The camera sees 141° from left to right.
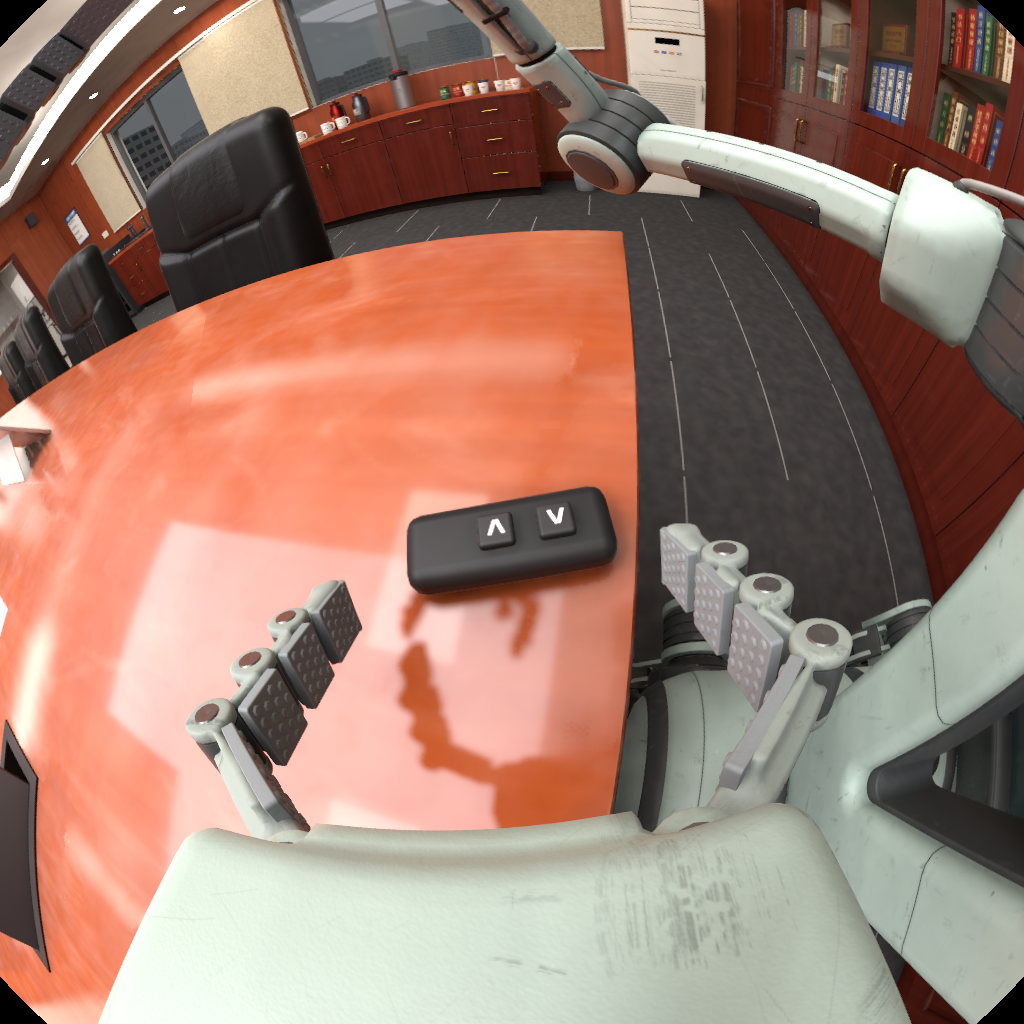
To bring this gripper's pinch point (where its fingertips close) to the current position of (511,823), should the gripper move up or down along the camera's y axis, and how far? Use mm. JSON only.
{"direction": "down", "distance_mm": 99}

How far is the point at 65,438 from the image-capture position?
0.40m

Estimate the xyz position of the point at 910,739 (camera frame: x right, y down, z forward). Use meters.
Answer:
(0.247, 0.141, 0.144)

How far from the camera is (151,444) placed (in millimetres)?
306

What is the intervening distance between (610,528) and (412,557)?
8.7 cm

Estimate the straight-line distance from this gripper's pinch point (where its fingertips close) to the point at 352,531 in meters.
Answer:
0.11

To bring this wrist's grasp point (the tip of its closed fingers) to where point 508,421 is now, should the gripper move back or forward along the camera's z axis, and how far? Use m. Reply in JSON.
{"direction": "forward", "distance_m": 0.091}

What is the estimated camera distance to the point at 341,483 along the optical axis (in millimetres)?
234

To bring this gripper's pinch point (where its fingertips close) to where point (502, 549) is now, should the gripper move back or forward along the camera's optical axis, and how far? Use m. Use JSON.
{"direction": "forward", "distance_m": 0.028}

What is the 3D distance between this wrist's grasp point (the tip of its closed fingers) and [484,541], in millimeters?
30

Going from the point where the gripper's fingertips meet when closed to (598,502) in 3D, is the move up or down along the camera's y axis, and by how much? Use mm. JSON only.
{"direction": "up", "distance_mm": 30}

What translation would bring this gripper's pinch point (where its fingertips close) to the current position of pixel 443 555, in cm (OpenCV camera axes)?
(-2.6, -0.7, 3.0)

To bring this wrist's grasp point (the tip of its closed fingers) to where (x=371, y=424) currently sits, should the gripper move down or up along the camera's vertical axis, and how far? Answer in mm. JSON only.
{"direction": "up", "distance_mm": 82}

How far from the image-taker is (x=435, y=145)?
210.7 cm

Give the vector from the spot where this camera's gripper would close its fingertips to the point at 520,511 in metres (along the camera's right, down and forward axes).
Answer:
(0.007, -0.026, 0.036)

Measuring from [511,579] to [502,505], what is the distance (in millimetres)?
34

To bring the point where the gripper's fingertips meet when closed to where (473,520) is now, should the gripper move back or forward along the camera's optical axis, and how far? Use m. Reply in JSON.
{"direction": "forward", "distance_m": 0.037}

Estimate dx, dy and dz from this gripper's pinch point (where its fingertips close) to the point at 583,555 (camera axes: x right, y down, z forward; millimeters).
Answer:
(33, -7, 24)

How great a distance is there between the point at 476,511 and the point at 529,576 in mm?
38

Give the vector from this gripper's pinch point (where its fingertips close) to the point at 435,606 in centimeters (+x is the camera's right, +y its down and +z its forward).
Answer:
(-3.2, 1.8, 4.0)
